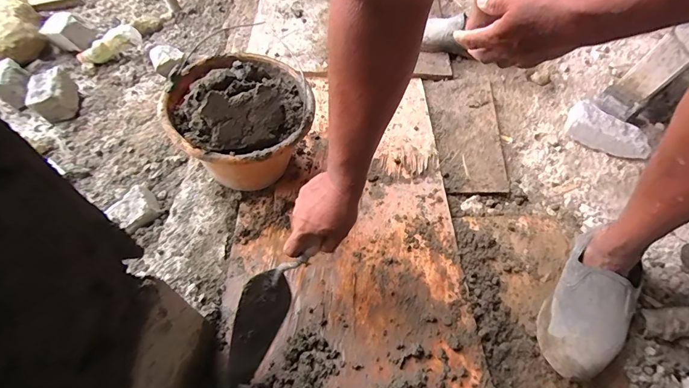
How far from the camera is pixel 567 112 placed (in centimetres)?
81.5

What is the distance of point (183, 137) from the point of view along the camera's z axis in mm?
560

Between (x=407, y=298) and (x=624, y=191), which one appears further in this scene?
(x=624, y=191)

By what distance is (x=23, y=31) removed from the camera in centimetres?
101.0

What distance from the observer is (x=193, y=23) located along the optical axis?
3.591 ft

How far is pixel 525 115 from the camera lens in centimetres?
81.9

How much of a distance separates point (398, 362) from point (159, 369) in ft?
1.004

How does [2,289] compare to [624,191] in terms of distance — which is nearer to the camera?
[2,289]

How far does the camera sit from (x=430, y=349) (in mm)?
532

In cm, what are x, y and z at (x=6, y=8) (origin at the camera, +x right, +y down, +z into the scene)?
(-93.1, -51.0, 101.6)

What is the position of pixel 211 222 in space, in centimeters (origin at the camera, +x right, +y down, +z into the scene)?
(-24.0, 5.1, 66.3)

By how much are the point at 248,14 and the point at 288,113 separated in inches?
22.88

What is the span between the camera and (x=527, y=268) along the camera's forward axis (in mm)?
621

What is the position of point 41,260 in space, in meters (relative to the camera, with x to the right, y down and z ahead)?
(-0.217, 0.048, 0.264)

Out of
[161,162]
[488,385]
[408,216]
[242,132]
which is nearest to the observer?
[488,385]

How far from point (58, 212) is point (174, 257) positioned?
37.2 cm

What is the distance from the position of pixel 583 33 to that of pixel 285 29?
74.7cm

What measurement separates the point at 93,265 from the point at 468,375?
472mm

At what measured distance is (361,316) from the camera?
56.8cm

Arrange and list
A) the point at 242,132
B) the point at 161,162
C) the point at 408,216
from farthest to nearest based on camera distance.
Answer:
1. the point at 161,162
2. the point at 408,216
3. the point at 242,132

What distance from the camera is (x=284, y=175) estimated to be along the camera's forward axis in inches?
28.79

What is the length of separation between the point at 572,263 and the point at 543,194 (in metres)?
0.187

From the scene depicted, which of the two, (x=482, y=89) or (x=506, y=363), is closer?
(x=506, y=363)
